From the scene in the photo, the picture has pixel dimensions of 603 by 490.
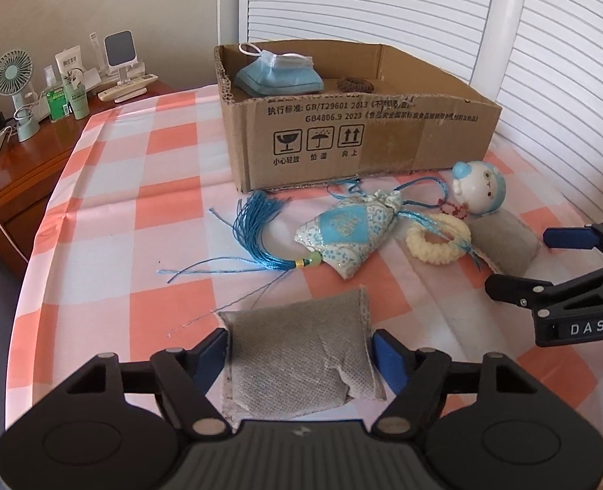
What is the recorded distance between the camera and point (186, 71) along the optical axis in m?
0.841

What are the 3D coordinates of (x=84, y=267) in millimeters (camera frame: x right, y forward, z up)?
(-153, 183, -14)

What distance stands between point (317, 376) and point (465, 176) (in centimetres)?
19.2

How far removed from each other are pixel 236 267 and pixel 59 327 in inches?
5.00

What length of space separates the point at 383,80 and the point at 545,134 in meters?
0.271

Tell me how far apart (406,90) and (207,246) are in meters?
0.352

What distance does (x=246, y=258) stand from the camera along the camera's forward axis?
199 millimetres

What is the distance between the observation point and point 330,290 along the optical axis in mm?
186

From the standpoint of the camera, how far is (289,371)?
13.1 centimetres

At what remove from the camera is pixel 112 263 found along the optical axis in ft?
0.618

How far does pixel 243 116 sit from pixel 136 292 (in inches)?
5.12

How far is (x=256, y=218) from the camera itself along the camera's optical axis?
0.725ft

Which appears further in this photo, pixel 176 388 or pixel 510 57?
pixel 510 57

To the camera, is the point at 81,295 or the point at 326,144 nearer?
the point at 81,295

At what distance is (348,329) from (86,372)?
0.110 meters

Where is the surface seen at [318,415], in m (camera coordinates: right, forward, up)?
(0.008, 0.130, -0.079)

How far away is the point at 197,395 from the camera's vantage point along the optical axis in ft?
0.229

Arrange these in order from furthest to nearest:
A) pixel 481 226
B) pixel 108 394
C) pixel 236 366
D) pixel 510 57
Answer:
pixel 510 57 > pixel 481 226 > pixel 236 366 > pixel 108 394

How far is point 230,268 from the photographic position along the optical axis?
193mm

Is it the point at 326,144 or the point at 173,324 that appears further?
the point at 326,144

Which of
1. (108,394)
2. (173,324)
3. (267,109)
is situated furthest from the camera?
(267,109)

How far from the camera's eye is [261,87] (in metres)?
0.315

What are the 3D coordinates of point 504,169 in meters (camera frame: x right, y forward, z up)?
(0.233, 0.300, 0.090)
